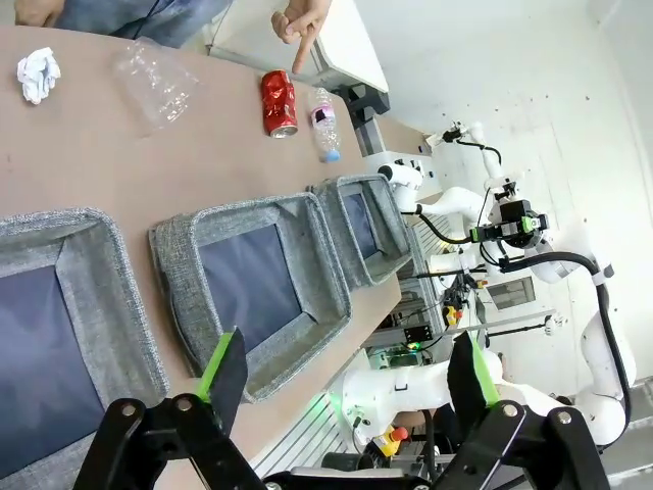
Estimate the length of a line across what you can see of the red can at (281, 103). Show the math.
Real size ≈ 5.8 cm
Edge pixels: (263, 105), (295, 102)
Size in the image = √((295 - 263)² + (105 - 102)²) = 32 px
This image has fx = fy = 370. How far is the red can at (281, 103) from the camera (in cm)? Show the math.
Distance = focal length × real size / size in the image = 370 × 5.8 / 32 = 67.1 cm
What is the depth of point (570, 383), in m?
3.249
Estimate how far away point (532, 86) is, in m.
2.869
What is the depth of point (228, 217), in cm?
50.2
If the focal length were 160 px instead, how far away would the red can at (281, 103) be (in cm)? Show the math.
Distance = focal length × real size / size in the image = 160 × 5.8 / 32 = 29.0 cm
